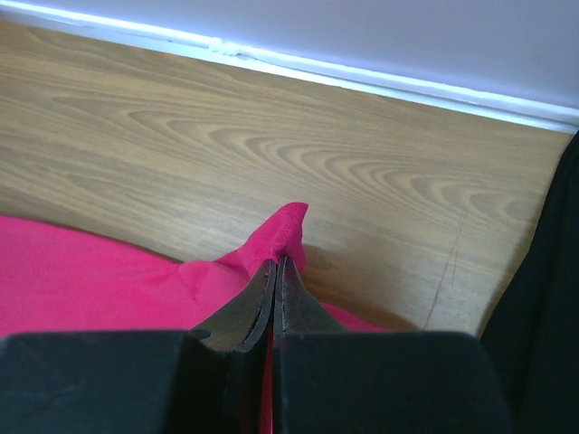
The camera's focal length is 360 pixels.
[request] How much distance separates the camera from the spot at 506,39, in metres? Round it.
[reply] roughly 0.20 m
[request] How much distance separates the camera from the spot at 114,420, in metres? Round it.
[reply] roughly 0.03 m
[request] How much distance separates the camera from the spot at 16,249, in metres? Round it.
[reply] roughly 0.33 m
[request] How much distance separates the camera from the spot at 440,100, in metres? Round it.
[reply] roughly 0.27 m
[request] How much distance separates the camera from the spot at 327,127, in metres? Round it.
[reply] roughly 0.28 m
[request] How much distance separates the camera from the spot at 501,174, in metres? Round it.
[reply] roughly 0.25 m
